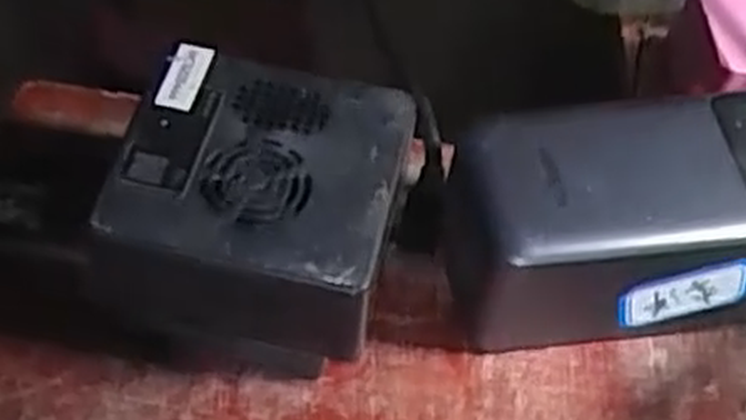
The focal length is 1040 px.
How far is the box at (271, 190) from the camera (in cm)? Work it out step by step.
Endpoints: (282, 68), (212, 352)
Real size ≈ 8.5 cm
Size in pixels = √((282 − 212)² + (352 − 68)²) = 292 px
Distance = focal length × real size ÷ size in pixels = 1040 × 8.5 ÷ 292 = 30.3 cm
